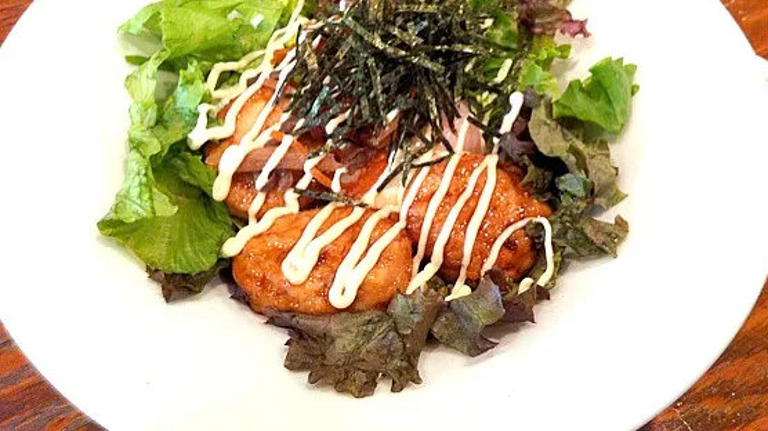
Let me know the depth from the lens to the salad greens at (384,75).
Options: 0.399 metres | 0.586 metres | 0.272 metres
0.399 metres
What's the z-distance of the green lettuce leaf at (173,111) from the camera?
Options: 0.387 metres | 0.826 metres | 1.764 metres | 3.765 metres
0.387 metres
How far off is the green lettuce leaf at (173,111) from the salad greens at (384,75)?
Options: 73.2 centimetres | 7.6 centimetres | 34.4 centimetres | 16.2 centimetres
7.6 centimetres
